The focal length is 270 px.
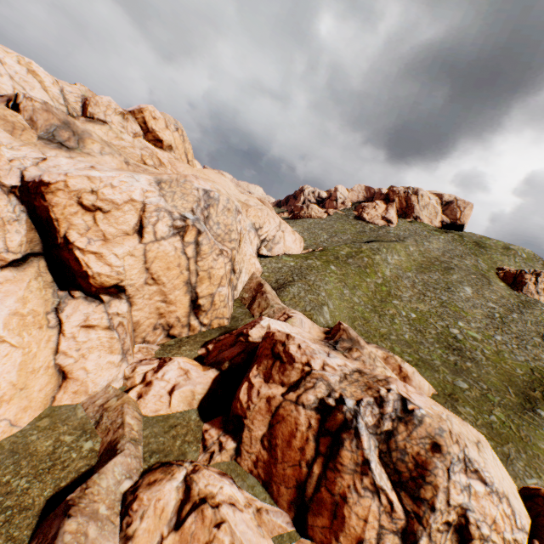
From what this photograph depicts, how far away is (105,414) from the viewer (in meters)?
17.3

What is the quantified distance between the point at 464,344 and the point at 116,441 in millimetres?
40993

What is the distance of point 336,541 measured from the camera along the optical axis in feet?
42.1

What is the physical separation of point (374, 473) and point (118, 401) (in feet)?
52.6

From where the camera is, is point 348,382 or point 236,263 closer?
point 348,382

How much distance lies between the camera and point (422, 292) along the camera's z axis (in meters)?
49.9

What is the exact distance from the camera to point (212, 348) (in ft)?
83.5

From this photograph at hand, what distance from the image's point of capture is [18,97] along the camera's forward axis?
2555 centimetres

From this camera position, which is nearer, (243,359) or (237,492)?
(237,492)

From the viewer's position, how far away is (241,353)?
75.7 ft

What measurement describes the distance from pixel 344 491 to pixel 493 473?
26.2 feet

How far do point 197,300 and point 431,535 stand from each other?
22757 mm

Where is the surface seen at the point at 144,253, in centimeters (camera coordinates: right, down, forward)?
(-1024, -147, 2192)

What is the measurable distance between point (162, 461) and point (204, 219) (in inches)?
758

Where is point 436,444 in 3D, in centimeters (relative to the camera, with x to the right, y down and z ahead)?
(872, 912, 1441)

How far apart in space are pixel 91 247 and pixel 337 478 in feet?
70.1

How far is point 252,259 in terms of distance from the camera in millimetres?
39688

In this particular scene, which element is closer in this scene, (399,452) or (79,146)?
(399,452)

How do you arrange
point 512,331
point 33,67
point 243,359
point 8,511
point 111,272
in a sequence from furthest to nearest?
point 512,331 → point 33,67 → point 243,359 → point 111,272 → point 8,511

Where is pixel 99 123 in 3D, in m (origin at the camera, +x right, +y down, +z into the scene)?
(-19.94, -17.10, 31.36)

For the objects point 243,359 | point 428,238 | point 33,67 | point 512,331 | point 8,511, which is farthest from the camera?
point 428,238

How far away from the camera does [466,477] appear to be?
13.7m

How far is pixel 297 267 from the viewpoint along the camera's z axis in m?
44.8
